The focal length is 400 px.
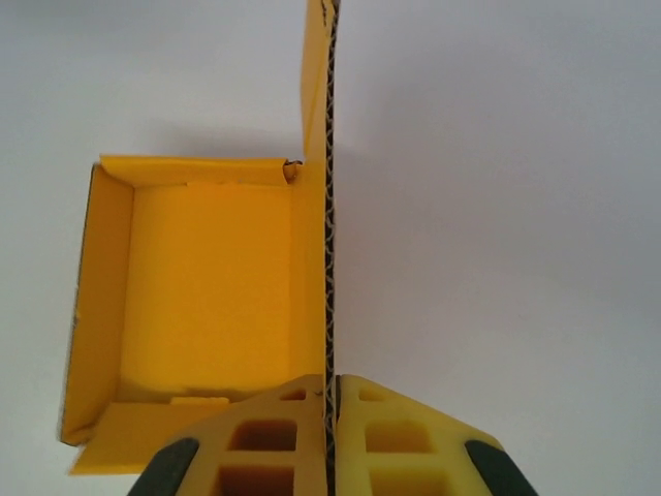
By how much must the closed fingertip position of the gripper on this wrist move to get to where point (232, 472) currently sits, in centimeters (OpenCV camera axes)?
(-1.6, -0.2, -3.4)

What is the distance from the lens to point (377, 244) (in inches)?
10.11

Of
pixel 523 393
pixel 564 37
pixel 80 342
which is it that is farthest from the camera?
pixel 564 37

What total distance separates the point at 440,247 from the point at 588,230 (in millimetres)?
94

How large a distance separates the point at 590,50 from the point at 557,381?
219 mm

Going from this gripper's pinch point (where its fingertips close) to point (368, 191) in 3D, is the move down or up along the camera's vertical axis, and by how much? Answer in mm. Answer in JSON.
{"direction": "up", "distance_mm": 72}

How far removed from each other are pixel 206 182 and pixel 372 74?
5.20 inches

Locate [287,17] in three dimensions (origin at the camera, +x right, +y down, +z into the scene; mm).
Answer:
(-32, -161, 280)

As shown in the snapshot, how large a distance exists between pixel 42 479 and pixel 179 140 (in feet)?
0.750

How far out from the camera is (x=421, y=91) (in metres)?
0.269

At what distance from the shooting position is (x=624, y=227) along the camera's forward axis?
25.3 cm

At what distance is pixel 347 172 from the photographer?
0.264 m

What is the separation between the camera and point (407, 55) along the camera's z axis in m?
0.273

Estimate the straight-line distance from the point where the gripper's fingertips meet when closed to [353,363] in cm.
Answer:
15.9

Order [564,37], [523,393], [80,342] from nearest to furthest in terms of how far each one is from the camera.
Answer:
[80,342]
[523,393]
[564,37]

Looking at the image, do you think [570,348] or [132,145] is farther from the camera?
[132,145]

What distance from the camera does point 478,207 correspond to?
0.845 feet

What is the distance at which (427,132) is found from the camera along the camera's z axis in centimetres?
26.5

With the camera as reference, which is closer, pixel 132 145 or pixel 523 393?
pixel 523 393

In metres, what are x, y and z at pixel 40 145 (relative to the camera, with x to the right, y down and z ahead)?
(-0.201, -0.070, 0.274)

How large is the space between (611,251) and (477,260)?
0.277 ft

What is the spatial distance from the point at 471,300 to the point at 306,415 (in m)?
0.200

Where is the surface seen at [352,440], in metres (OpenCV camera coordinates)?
(0.003, 0.031, 0.064)

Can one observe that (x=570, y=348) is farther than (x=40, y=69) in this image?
No

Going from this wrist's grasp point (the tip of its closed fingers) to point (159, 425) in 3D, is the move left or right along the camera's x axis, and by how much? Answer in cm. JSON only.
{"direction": "left", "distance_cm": 9.6}

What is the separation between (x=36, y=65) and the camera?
0.927ft

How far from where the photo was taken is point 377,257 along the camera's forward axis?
25.6cm
